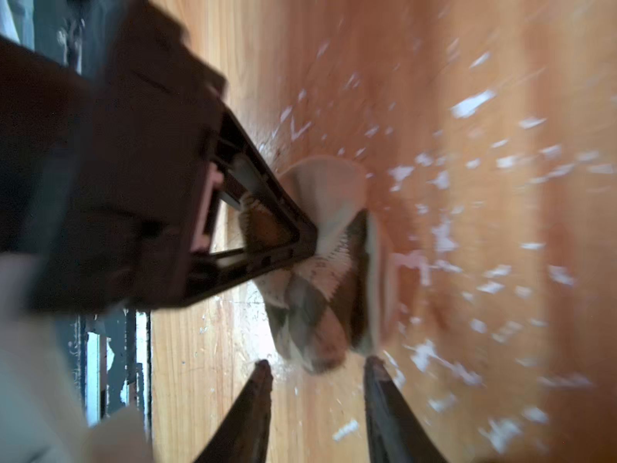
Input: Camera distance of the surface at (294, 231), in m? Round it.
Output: Roughly 0.13 metres.
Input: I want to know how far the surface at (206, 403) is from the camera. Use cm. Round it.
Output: Approximately 19 centimetres.
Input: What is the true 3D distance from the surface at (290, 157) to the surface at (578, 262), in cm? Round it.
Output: 18 centimetres
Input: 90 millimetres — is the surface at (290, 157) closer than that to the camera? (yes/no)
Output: No
